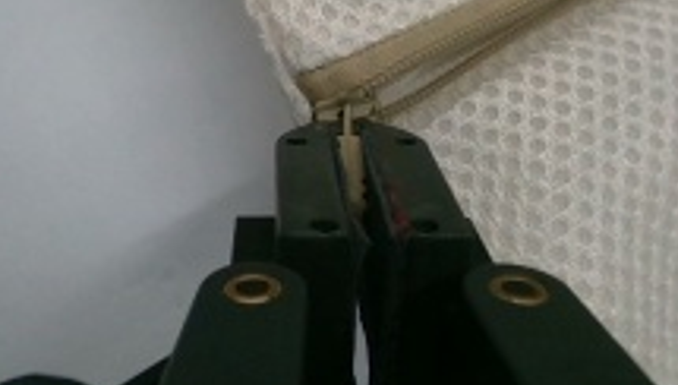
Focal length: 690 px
Prompt: So is the spot at (x=625, y=320) further from the camera than 30 centimetres, would you say?
Response: no

Prompt: From where the camera sits, does the spot at (x=402, y=77) lie nearer than the spot at (x=427, y=153)?
Response: no

Prompt: Quick one: depth of the spot at (x=171, y=127)? A rough figure will do.
Response: 14 centimetres

Prompt: distance from the spot at (x=427, y=153) to the spot at (x=93, y=20)? A rough figure will do.
Response: 9 centimetres

Prompt: Is the spot at (x=506, y=285) farther from the camera than the spot at (x=165, y=288)?
Response: no

Prompt: For this image, determine the depth of the spot at (x=93, y=20). A rough figure will do.
Response: 15 centimetres

